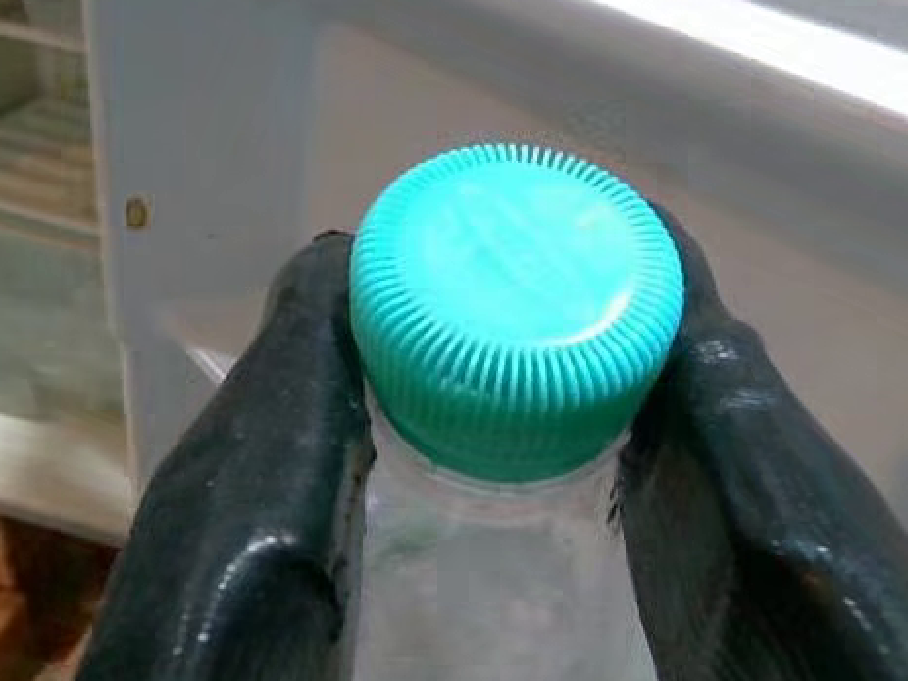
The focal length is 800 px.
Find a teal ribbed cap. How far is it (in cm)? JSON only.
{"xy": [518, 287], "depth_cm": 7.3}
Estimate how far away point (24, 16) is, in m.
0.56
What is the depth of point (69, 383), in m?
0.75
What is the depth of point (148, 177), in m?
0.33
